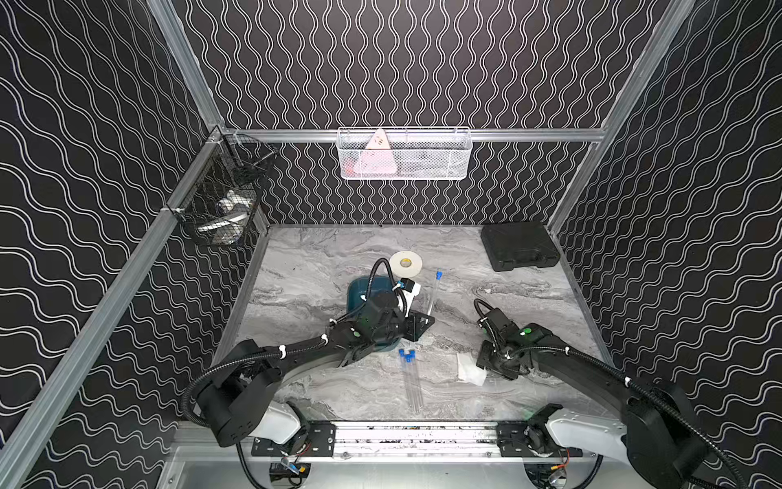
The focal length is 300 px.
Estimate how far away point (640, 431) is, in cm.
41.5
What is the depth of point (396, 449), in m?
0.75
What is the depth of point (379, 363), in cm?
88.8
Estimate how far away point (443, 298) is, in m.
1.03
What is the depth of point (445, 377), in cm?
85.9
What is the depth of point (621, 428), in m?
0.50
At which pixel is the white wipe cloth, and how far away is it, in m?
(467, 370), 0.849 m
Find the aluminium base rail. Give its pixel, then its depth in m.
(296, 439), 0.652 m
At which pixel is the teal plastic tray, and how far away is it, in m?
(357, 287), 0.986 m
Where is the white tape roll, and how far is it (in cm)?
(403, 264), 110.9 cm
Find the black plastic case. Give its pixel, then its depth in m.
(510, 245), 1.098 m
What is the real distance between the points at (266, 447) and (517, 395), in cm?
66.5
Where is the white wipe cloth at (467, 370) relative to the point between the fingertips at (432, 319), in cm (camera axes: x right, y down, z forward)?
10.2, 15.2, 4.1
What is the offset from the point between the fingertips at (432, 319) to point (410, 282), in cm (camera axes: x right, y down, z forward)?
-6.1, -10.2, -5.1
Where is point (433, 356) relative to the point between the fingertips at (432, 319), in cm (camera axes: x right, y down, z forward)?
1.5, 13.0, 9.3
